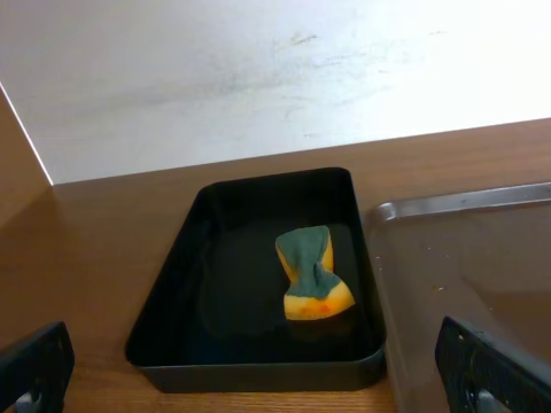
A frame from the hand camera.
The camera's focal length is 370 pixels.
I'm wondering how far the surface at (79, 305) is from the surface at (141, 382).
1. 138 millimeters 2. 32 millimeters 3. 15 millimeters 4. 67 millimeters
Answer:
1
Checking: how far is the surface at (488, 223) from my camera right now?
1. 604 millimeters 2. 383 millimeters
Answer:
2
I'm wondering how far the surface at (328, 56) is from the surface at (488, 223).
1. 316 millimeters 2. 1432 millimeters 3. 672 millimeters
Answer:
1
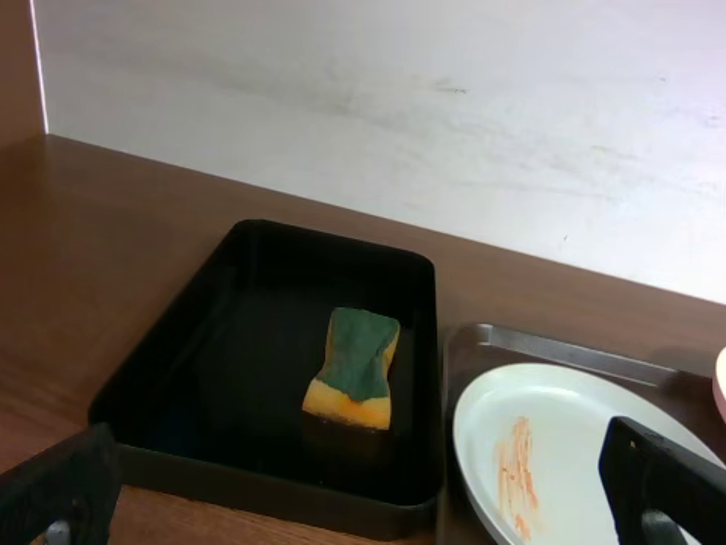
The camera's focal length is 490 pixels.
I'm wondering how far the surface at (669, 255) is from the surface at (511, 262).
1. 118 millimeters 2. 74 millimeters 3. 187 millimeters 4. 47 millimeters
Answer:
3
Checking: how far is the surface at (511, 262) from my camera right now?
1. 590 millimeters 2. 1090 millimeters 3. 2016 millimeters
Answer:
1
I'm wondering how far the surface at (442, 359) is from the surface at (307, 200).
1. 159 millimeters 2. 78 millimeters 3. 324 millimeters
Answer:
3
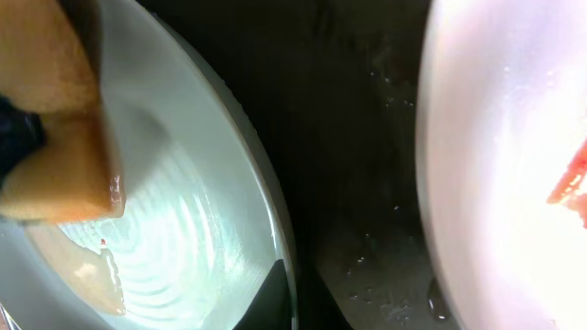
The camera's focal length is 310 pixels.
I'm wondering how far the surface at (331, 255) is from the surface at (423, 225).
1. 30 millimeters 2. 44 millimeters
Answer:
1
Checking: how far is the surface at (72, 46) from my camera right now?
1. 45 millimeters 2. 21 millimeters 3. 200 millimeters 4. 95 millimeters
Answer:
4
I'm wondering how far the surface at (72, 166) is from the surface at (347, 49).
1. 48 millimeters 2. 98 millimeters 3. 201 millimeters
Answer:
2
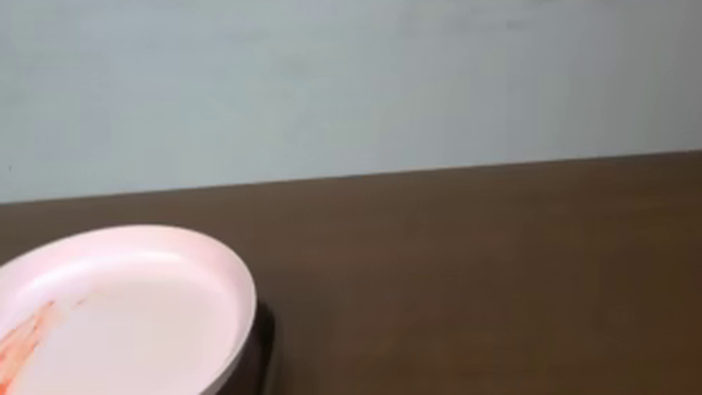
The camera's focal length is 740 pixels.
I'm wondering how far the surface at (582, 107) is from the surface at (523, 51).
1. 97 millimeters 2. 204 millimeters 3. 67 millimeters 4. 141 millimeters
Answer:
3
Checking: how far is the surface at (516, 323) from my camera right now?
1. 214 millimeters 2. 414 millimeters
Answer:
2
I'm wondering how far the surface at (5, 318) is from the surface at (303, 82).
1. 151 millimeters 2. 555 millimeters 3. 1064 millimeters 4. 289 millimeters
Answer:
4
